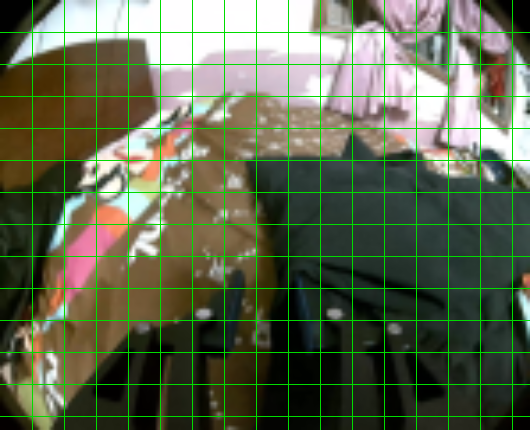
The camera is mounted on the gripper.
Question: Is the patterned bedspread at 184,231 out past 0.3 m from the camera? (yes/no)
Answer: no

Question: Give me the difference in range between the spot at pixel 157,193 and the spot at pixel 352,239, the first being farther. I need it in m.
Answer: roughly 0.198 m

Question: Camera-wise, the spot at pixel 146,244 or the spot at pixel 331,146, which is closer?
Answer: the spot at pixel 146,244

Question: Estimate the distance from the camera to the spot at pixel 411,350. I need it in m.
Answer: roughly 0.047 m

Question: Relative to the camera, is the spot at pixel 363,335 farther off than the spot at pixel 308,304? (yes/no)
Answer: no

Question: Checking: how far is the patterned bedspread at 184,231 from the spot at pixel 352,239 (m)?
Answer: roughly 0.170 m

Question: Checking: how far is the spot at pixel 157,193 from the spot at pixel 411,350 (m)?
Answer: roughly 0.397 m

